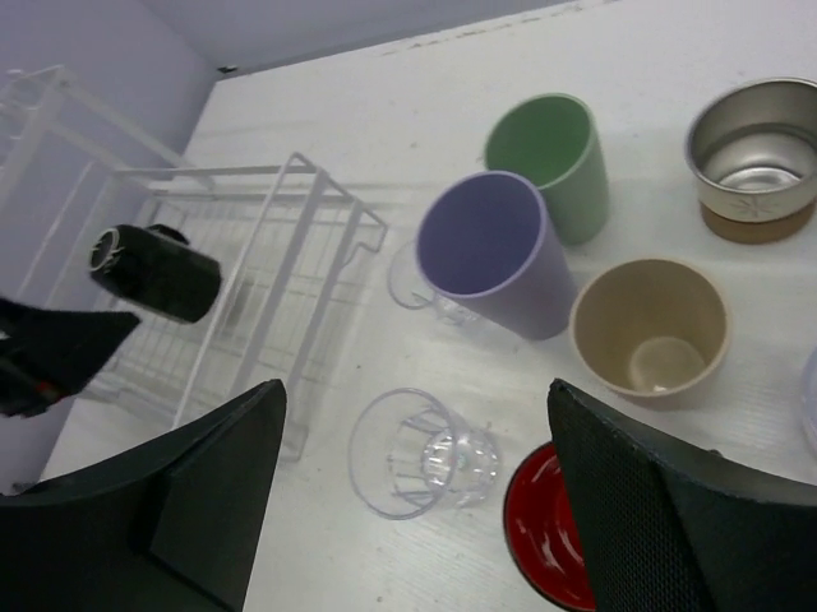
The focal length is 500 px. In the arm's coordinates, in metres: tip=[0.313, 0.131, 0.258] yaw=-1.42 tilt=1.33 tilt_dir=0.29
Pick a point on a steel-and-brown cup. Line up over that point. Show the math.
Steel-and-brown cup: at (753, 160)
Going straight down, the gripper lands at: (600, 464)
Offset right in the picture ≈ 0.137 m
Offset up in the picture ≈ 0.194 m
Picture right, in the arm's axes = (cos(yaw), sin(yaw)) = (cos(-1.42), sin(-1.42)) = (0.150, -0.989)
Picture up, in the arm's axes = (-sin(yaw), cos(yaw)) = (0.989, 0.150)
Move = offset right × picture right + offset up × picture up = 0.137 × (0.150, -0.989) + 0.194 × (0.989, 0.150) = (0.212, -0.106) m
New position = tip + move = (0.313, 0.131) + (0.212, -0.106) = (0.525, 0.025) m
Length of the move = √(0.212² + (-0.106)²) = 0.237 m
Lined up to begin with (within 0.02 m)? 0.237 ≥ 0.02, so no
